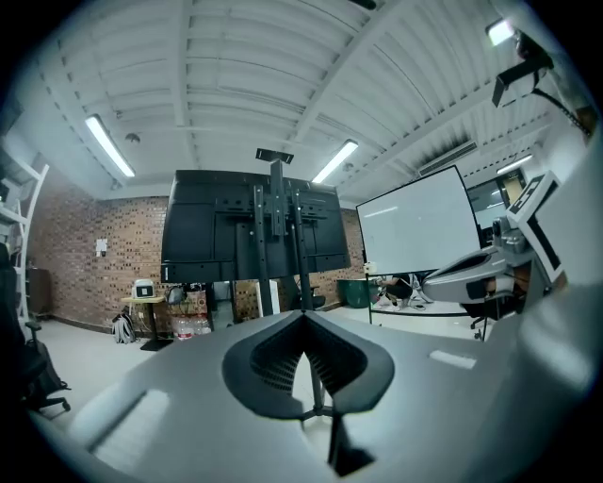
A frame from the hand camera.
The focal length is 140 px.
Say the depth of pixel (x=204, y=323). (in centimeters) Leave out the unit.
156.7
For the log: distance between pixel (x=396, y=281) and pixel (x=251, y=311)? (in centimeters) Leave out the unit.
279.6
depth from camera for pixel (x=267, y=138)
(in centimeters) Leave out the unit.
162.1
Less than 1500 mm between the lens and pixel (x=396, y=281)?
no
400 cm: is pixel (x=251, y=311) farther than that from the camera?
no
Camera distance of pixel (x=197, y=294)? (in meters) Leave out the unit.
1.629
